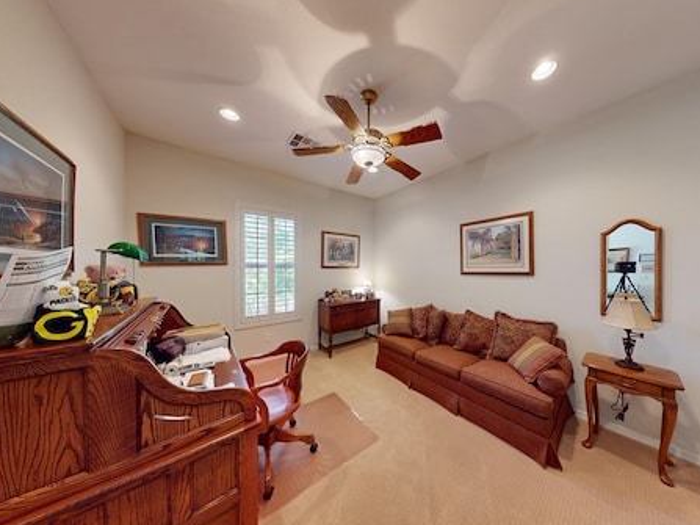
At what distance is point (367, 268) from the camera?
474 centimetres

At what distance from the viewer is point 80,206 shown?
211 cm

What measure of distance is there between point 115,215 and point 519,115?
151 inches

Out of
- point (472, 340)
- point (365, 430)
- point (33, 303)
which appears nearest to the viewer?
point (33, 303)

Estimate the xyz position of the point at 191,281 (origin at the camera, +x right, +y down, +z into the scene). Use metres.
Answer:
(-1.77, 0.25, 3.50)

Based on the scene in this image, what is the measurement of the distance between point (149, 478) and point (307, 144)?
9.12ft

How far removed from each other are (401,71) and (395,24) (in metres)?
0.33

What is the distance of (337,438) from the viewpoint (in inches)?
85.4

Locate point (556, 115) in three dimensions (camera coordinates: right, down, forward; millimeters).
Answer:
(1930, -1322, 2087)

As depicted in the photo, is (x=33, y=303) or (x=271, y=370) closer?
(x=33, y=303)

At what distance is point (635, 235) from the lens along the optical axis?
1.73 m

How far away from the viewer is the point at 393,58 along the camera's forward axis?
5.64ft

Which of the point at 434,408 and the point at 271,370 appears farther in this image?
the point at 271,370

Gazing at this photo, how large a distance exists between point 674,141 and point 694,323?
135 cm

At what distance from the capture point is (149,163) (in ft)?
10.8

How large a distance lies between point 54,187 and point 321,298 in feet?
9.99

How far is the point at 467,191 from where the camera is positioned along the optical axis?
3.11m

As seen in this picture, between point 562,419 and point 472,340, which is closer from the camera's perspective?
point 562,419

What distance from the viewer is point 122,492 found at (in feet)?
3.07

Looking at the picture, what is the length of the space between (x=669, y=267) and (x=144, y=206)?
4.93 metres

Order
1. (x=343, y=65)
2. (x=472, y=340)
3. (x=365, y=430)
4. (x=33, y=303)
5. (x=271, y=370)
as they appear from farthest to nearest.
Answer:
(x=271, y=370), (x=472, y=340), (x=365, y=430), (x=343, y=65), (x=33, y=303)

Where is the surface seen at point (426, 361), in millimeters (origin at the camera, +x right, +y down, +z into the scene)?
(898, 1052, 2607)

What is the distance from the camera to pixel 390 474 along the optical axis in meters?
1.75
